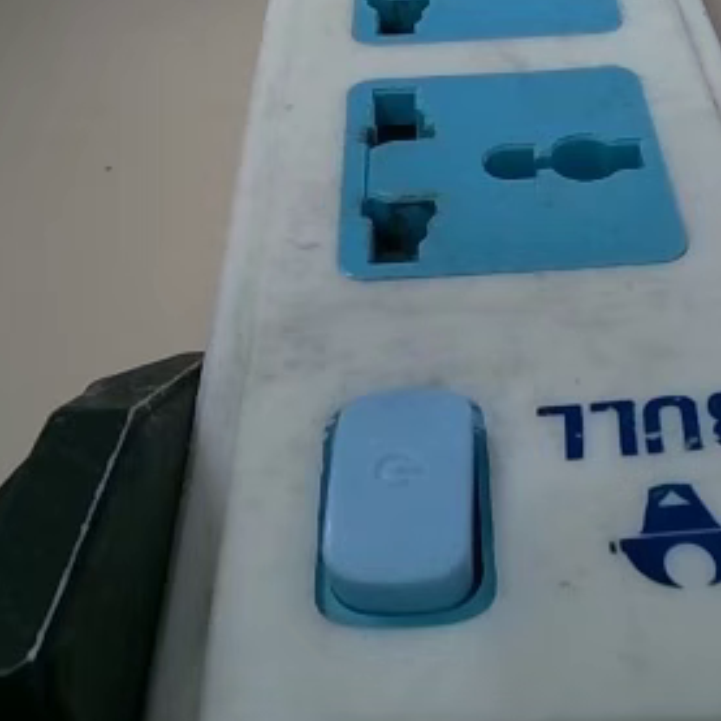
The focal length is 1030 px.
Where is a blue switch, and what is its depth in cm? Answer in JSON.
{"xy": [407, 527], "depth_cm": 6.8}
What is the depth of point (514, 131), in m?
0.103
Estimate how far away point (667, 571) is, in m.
0.068
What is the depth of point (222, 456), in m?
0.077
